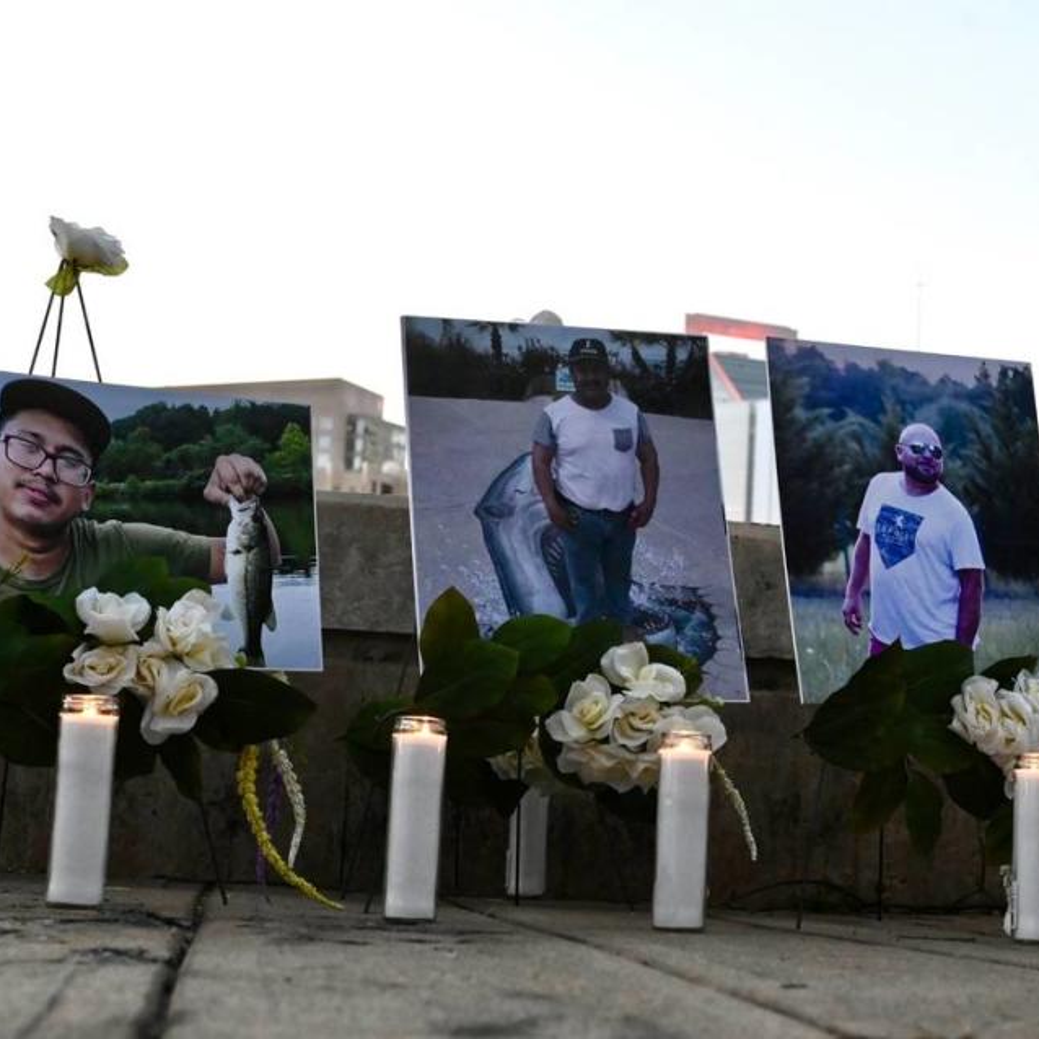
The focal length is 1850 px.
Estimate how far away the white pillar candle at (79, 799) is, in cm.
321.9
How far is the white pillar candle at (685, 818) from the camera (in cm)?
348.0
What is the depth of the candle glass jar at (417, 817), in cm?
328.3
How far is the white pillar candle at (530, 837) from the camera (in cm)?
460.2
